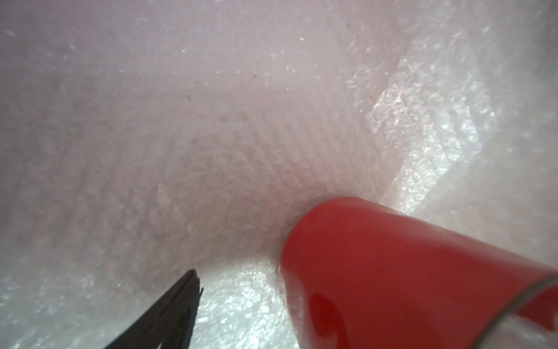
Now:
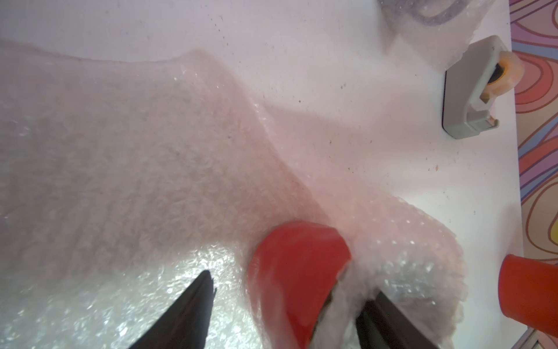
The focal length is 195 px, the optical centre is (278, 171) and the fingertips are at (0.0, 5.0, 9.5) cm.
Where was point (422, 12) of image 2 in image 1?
out of view
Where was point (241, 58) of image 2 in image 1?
out of view
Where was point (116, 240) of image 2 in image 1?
[129, 190]
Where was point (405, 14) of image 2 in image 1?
out of view
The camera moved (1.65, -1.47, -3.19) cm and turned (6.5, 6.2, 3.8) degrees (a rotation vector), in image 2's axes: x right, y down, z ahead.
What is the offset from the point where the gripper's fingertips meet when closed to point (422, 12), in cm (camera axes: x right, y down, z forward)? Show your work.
In image 1: out of view, so can't triangulate
Depth ≈ 19.2 cm
Right of the camera ≈ 14.2 cm
Down from the camera ≈ -14.7 cm
Offset = (right, down, depth) - fingertips = (14.2, -14.7, 19.2) - (0.0, 5.0, 9.5) = (14.2, -19.7, 9.7) cm
Between the fingers? no
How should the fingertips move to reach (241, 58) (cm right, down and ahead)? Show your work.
In image 1: out of view, so can't triangulate
Depth ≈ 14.4 cm
Right of the camera ≈ -2.8 cm
Down from the camera ≈ -7.8 cm
Offset = (right, down, depth) - fingertips = (-2.8, -7.8, 14.4) - (0.0, 5.0, 9.5) = (-2.8, -12.8, 4.9) cm
Between the fingers? no
